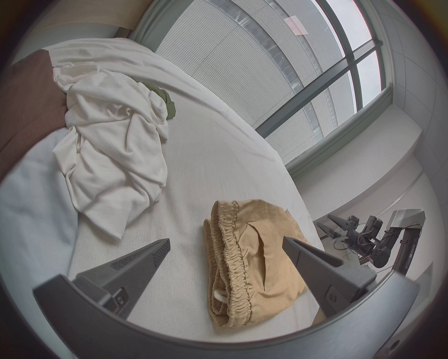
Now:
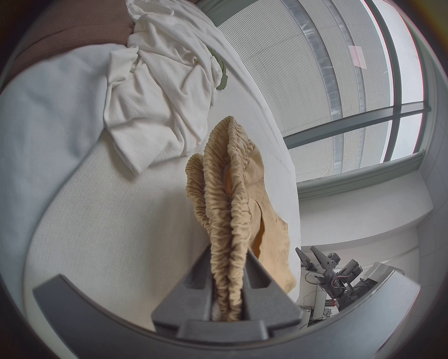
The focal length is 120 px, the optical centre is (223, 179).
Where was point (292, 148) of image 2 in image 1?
[268, 136]
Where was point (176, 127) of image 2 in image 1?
[135, 184]
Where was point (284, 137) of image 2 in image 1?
[256, 129]
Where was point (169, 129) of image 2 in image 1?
[130, 188]
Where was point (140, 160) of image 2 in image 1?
[116, 228]
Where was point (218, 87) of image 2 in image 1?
[168, 118]
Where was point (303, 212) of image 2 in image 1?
[303, 190]
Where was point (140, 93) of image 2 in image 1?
[91, 172]
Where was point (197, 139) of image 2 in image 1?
[159, 184]
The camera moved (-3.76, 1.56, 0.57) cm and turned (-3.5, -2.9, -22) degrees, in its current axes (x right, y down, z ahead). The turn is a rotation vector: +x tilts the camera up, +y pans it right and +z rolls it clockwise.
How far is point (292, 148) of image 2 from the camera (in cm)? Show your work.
Same point in image 1: (268, 136)
Lens distortion: too large to triangulate
Estimated depth ≈ 129.4 cm
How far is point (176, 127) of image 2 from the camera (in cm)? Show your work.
Same point in image 1: (135, 184)
Lens distortion: too large to triangulate
Estimated depth ≈ 11.2 cm
